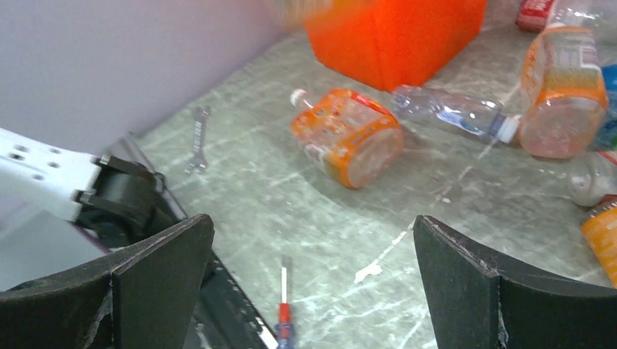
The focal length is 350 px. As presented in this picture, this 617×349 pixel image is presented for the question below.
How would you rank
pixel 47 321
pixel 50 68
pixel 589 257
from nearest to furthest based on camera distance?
pixel 47 321, pixel 589 257, pixel 50 68

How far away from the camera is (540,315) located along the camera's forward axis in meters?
0.059

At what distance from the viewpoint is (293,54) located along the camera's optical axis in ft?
2.360

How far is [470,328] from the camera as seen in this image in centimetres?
8.9

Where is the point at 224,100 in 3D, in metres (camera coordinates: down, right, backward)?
(-0.143, -0.161, -0.687)

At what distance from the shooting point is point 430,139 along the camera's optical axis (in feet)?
1.607

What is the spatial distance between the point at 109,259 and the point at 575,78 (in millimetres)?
436

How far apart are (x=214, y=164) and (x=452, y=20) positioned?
1.440 ft

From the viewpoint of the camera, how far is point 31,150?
36.2 cm

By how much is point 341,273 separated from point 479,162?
0.230 m

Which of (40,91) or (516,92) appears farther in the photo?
(40,91)

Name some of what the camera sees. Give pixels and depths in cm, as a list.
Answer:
- small wrench (197, 136): 63.9 cm
- red-and-blue screwdriver (283, 326): 37.3 cm

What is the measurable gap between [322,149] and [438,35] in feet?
0.870

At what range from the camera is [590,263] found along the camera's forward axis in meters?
0.337

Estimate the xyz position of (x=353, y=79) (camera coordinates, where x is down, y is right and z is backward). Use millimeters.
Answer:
(-168, 80, -616)

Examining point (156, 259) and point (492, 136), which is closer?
point (156, 259)

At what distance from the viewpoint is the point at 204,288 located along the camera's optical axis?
0.445 metres

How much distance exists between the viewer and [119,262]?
9.5cm
